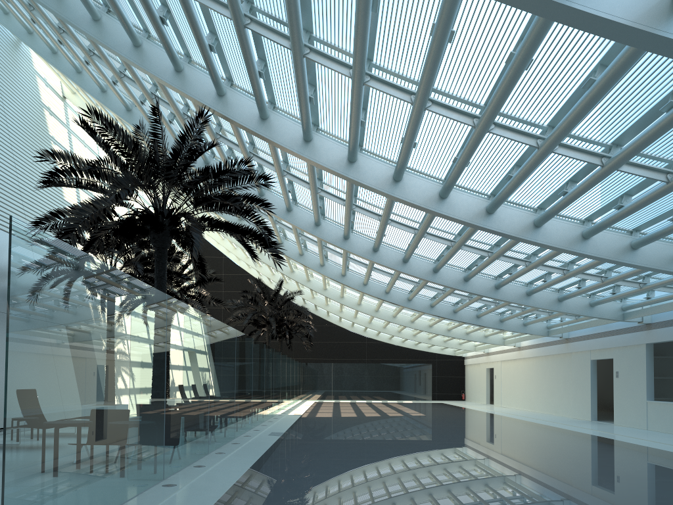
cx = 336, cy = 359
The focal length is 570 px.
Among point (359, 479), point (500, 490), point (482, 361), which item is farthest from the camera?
point (482, 361)

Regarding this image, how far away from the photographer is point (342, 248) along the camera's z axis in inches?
678

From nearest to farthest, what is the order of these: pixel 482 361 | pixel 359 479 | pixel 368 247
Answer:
pixel 359 479 → pixel 368 247 → pixel 482 361

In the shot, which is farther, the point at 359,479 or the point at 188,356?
the point at 188,356

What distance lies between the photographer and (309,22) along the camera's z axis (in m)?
7.99

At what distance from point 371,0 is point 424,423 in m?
15.3

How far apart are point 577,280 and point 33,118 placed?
18974 mm

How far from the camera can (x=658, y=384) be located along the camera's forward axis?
18.9 m

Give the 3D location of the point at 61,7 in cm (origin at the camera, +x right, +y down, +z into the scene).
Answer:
(-540, -690, 1126)

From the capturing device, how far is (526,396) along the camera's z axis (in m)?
28.4

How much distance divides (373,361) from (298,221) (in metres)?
25.4

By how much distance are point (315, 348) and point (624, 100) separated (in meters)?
35.3

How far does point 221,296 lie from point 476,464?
34.3 metres

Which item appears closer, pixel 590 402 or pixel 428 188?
pixel 428 188

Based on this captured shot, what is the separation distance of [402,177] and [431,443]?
6.12m

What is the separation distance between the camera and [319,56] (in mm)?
8244

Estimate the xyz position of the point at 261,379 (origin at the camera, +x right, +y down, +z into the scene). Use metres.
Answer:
(-2.44, 0.65, 18.61)

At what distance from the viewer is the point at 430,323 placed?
28867mm

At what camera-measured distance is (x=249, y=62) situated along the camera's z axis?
9.18 meters

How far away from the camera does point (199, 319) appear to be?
1016 centimetres

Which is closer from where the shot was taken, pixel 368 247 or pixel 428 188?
pixel 428 188

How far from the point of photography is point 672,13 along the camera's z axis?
4.96m

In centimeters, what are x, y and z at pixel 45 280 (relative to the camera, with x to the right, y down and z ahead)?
(-243, -66, 478)
